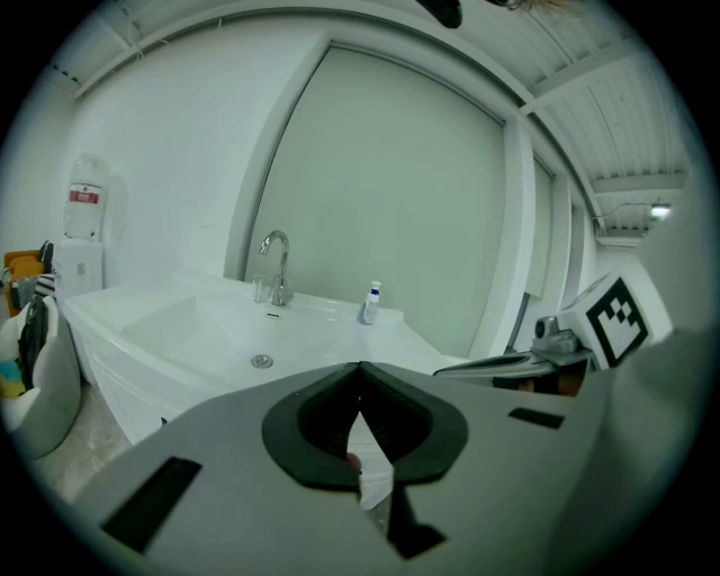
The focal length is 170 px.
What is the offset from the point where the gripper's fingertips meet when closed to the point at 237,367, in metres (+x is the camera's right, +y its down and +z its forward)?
(-0.340, 0.172, 0.273)

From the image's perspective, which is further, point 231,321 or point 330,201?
point 330,201

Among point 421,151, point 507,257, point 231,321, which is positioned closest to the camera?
point 231,321

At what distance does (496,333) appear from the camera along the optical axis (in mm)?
940

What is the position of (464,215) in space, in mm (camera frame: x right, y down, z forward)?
(641, -429, 896)

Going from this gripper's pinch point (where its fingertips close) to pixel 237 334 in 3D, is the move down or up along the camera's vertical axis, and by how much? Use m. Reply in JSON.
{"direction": "down", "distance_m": 0.106}

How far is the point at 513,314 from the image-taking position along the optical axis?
94.0cm

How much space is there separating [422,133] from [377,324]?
108.8 cm

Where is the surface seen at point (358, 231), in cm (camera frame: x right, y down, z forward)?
(-0.2, -25.9, 78.3)

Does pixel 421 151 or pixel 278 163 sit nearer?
pixel 278 163

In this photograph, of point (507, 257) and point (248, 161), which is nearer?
point (248, 161)

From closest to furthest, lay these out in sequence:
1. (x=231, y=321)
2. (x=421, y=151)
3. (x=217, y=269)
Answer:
(x=231, y=321), (x=217, y=269), (x=421, y=151)

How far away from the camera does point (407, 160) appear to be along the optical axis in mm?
771

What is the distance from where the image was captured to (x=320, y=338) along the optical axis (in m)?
0.539

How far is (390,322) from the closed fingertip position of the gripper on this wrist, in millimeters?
591

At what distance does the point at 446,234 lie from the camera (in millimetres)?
887

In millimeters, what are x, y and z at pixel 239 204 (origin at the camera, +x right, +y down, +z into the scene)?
(-463, -316, 541)

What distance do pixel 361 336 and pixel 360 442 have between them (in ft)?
1.055

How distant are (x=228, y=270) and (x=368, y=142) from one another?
892 mm

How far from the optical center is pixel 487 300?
3.432 ft

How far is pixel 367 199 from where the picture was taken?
0.766 m

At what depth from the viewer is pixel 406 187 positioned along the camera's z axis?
0.795 meters

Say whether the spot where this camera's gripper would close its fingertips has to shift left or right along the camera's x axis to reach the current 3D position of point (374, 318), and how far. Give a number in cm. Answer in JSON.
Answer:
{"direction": "right", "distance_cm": 4.9}

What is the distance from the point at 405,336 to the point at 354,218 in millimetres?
565

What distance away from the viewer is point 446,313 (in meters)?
0.977

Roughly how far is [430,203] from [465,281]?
0.531 m

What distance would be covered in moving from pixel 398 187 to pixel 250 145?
0.701 m
